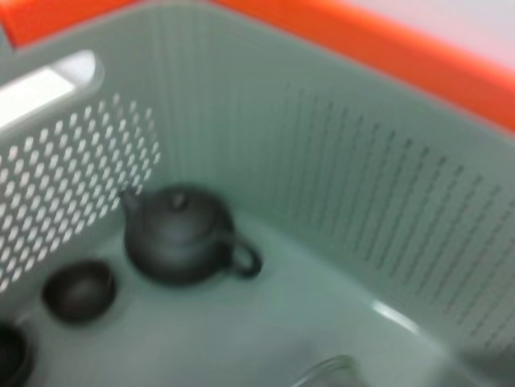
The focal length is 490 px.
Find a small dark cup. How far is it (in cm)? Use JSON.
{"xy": [78, 290], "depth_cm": 35.0}
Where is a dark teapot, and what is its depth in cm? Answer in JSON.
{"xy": [181, 234], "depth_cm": 33.8}
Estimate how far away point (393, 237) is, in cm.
31.8
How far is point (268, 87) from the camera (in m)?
0.31
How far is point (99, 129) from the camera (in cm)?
32.7
